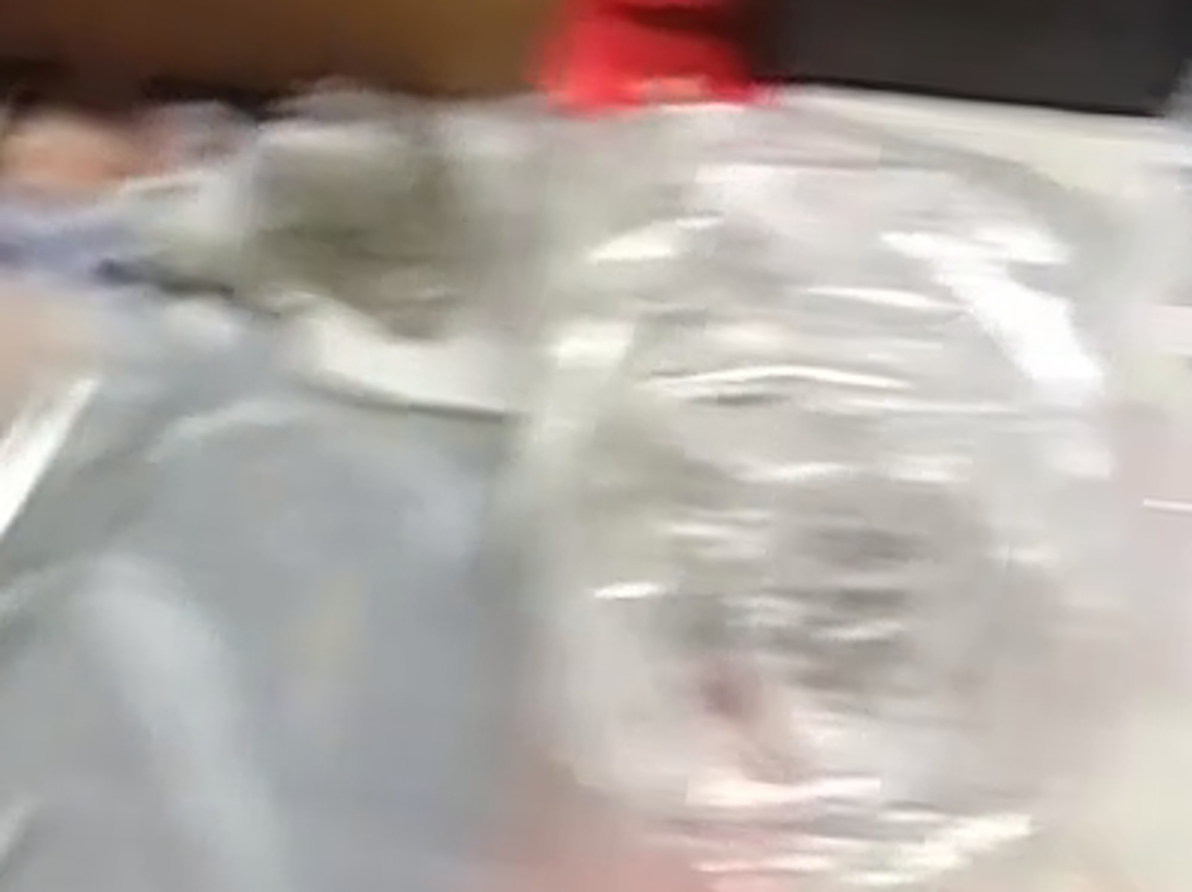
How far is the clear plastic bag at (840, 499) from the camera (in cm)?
45.1
